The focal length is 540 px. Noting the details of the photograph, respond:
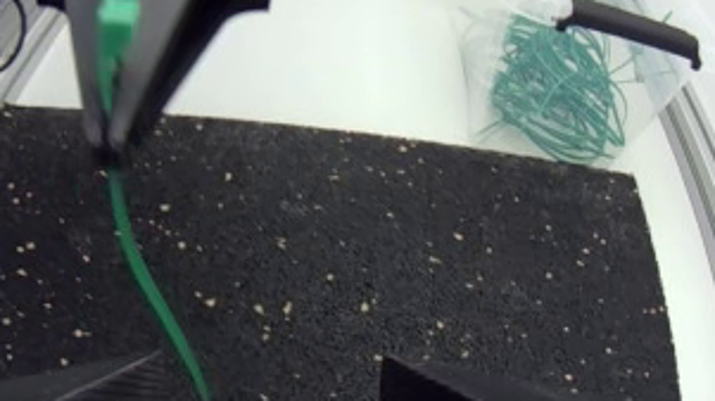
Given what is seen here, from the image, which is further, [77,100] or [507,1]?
[77,100]

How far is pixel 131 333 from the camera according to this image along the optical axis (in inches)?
12.46

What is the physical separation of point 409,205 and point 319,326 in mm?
120

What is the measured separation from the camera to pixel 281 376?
31.6cm

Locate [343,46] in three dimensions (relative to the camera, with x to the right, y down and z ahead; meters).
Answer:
(-0.012, -0.156, 0.532)

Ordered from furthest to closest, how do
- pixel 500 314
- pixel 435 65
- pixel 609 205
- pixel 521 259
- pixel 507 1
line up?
pixel 435 65 → pixel 609 205 → pixel 521 259 → pixel 500 314 → pixel 507 1

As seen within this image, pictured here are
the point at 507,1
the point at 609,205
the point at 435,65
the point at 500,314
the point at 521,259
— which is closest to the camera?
the point at 507,1

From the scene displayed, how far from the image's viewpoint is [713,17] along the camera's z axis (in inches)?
19.38

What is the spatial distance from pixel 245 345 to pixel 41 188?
0.21 m

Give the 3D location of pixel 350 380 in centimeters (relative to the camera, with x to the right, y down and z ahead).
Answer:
(-0.3, 11.1, 32.0)

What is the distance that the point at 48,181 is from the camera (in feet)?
1.24

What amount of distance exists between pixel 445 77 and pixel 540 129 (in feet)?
0.39

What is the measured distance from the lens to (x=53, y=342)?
303mm

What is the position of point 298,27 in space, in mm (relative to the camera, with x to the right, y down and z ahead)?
(-59, -182, 544)

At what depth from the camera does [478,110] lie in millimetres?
452

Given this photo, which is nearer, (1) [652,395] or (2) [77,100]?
(1) [652,395]

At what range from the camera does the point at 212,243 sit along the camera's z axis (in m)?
0.36

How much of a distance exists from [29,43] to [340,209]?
0.36m

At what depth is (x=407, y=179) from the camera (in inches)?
16.56

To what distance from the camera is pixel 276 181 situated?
1.322 feet

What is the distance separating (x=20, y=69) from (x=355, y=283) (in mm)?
385

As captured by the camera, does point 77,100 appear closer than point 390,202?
No

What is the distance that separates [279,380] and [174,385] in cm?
6.5
